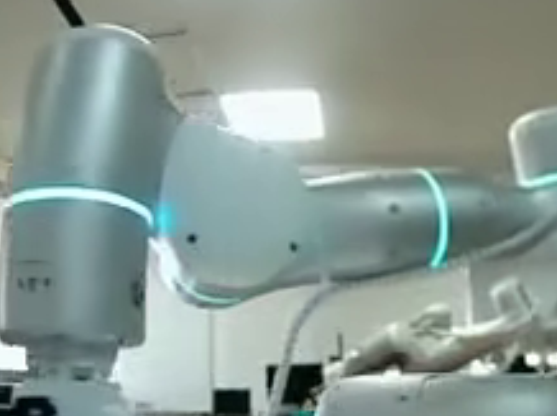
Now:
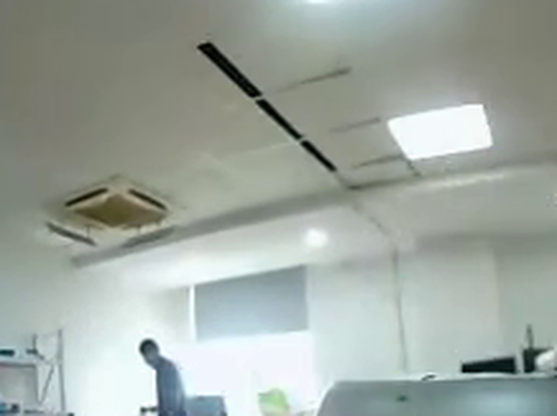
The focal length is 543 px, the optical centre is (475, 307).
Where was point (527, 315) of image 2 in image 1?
[336, 321]
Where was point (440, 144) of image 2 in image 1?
[269, 129]
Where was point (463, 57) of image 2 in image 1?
[308, 35]
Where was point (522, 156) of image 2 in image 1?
[350, 153]
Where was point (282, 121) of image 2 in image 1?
hidden
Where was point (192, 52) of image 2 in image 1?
out of view
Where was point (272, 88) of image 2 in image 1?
hidden
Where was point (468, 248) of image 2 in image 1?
hidden
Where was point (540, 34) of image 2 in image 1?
[393, 22]
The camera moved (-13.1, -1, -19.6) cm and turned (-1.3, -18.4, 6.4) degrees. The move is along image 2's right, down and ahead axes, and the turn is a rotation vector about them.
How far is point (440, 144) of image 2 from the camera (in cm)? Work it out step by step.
Same point in image 1: (269, 129)
Lens distortion: too large to triangulate
Estimated depth ~ 362.7 cm
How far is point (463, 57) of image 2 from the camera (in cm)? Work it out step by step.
Same point in image 1: (308, 35)
Lens distortion: too large to triangulate
Estimated depth ~ 267.4 cm
